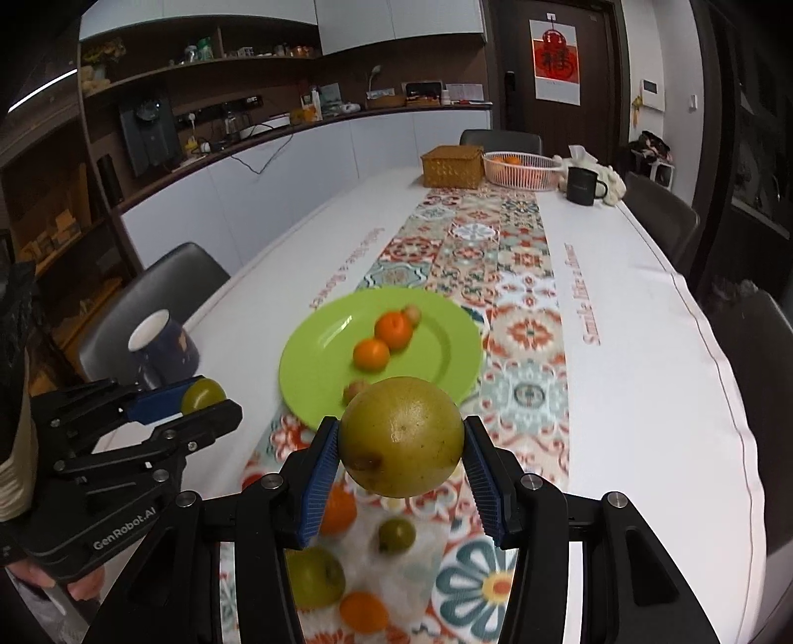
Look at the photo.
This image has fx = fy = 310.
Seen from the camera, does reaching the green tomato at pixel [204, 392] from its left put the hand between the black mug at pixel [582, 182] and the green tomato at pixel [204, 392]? no
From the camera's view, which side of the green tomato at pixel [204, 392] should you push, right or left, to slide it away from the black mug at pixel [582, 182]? right
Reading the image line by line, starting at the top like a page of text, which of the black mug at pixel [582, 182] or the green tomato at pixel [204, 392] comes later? the green tomato
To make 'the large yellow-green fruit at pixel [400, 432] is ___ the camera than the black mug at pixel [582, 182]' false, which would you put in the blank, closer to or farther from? farther from
